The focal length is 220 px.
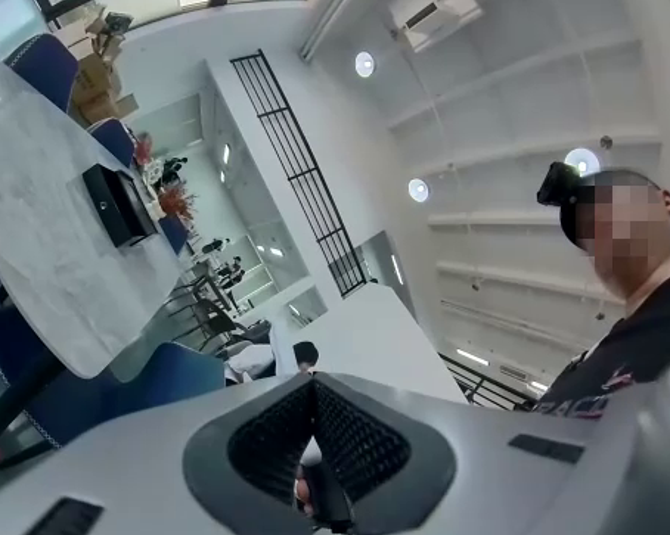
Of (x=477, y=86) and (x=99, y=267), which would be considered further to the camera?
(x=477, y=86)

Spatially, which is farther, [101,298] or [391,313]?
[391,313]

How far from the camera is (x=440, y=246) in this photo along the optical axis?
6.044 meters

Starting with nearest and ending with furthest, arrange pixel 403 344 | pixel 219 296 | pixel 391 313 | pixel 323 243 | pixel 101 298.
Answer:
pixel 101 298
pixel 219 296
pixel 403 344
pixel 391 313
pixel 323 243

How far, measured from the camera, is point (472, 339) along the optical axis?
640.5cm

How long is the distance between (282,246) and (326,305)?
1.687 m

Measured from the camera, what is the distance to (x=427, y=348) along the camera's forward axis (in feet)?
10.981

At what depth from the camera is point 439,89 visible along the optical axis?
12.058ft

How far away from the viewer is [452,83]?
134.38 inches

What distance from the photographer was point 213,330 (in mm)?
2074

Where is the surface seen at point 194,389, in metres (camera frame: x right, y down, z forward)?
(-0.361, 0.328, 0.478)

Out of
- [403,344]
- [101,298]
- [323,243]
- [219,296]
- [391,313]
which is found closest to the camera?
[101,298]

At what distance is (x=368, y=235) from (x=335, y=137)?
2.342 m

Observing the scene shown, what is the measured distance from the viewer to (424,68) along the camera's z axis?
356.0 centimetres

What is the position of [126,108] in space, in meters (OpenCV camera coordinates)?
(-3.653, -2.904, 2.465)

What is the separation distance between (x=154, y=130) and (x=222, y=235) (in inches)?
121.41

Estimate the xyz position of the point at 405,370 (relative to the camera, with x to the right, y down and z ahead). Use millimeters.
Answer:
(1047, 1508, 3115)

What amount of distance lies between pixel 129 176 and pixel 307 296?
15.155 ft

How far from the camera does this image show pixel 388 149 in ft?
16.913

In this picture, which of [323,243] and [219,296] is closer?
[219,296]

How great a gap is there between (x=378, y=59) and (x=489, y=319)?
7.020m

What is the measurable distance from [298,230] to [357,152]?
2.311 m

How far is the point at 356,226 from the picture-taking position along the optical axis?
511.6 centimetres
